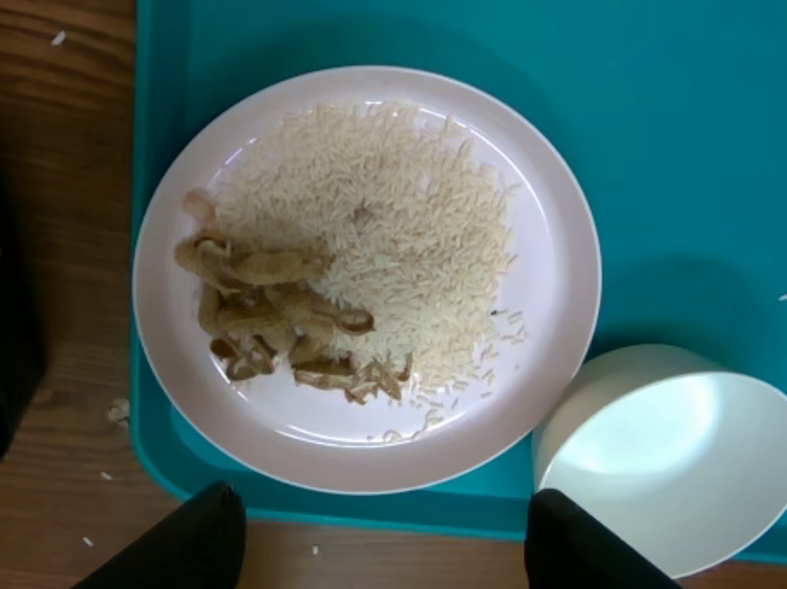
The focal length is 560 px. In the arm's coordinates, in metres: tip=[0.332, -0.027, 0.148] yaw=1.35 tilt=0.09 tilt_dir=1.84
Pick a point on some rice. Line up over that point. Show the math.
Rice: pixel (357, 182)
Going straight down, the gripper lands at: (357, 262)
Gap right in the image ≈ 0.000 m
Gap up in the image ≈ 0.030 m
Image right, in the arm's axes = (cos(yaw), sin(yaw)) = (cos(1.35), sin(1.35)) = (0.219, 0.976)
Image up, in the arm's axes = (-sin(yaw), cos(yaw)) = (-0.976, 0.219)
Move = gap right × image right + gap up × image up = 0.000 × (0.219, 0.976) + 0.030 × (-0.976, 0.219) = (-0.029, 0.007) m
Goal = tip + move = (0.332, -0.027) + (-0.029, 0.007) = (0.303, -0.020) m
Distance to move = √((-0.029)² + 0.007²) = 0.030 m
Lined up before the move (within 0.02 m)? 0.030 ≥ 0.02, so no
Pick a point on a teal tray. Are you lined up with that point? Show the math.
Teal tray: pixel (737, 118)
Going straight down, the gripper lands at: (357, 262)
Gap right in the image ≈ 0.154 m
Gap up in the image ≈ 0.052 m
Image right, in the arm's axes = (cos(yaw), sin(yaw)) = (cos(1.35), sin(1.35)) = (0.219, 0.976)
Image up, in the arm's axes = (-sin(yaw), cos(yaw)) = (-0.976, 0.219)
Move = gap right × image right + gap up × image up = 0.154 × (0.219, 0.976) + 0.052 × (-0.976, 0.219) = (-0.017, 0.162) m
Goal = tip + move = (0.332, -0.027) + (-0.017, 0.162) = (0.315, 0.135) m
Distance to move = √((-0.017)² + 0.162²) = 0.163 m
Lined up (within 0.02 m)? 0.163 ≥ 0.02, so no
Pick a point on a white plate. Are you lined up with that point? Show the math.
White plate: pixel (307, 437)
Going straight down, the gripper lands at: (357, 262)
Gap right in the image ≈ -0.025 m
Gap up in the image ≈ -0.091 m
Image right, in the arm's axes = (cos(yaw), sin(yaw)) = (cos(1.35), sin(1.35)) = (0.219, 0.976)
Image up, in the arm's axes = (-sin(yaw), cos(yaw)) = (-0.976, 0.219)
Move = gap right × image right + gap up × image up = -0.025 × (0.219, 0.976) + (-0.091) × (-0.976, 0.219) = (0.083, -0.044) m
Goal = tip + move = (0.332, -0.027) + (0.083, -0.044) = (0.415, -0.071) m
Distance to move = √(0.083² + (-0.044)²) = 0.094 m
Lined up (within 0.02 m)? 0.094 ≥ 0.02, so no
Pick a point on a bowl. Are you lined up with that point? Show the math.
Bowl: pixel (671, 441)
Going straight down, the gripper lands at: (357, 262)
Gap right in the image ≈ 0.160 m
Gap up in the image ≈ -0.105 m
Image right, in the arm's axes = (cos(yaw), sin(yaw)) = (cos(1.35), sin(1.35)) = (0.219, 0.976)
Image up, in the arm's axes = (-sin(yaw), cos(yaw)) = (-0.976, 0.219)
Move = gap right × image right + gap up × image up = 0.160 × (0.219, 0.976) + (-0.105) × (-0.976, 0.219) = (0.138, 0.133) m
Goal = tip + move = (0.332, -0.027) + (0.138, 0.133) = (0.470, 0.106) m
Distance to move = √(0.138² + 0.133²) = 0.192 m
Lined up (within 0.02 m)? 0.192 ≥ 0.02, so no
